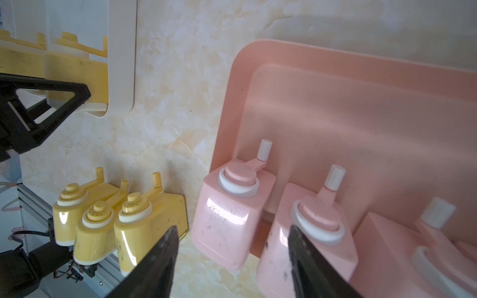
How far forward until the jaws are level with the pink box at (361, 115)?
81 millimetres
Quick one: in the hand's frame, is the pink box at (361, 115) up or down from the tool line, and how far?
up by 42 millimetres
how far is the pink box at (361, 115) off the gripper centerline, left or right?
right by 114 millimetres
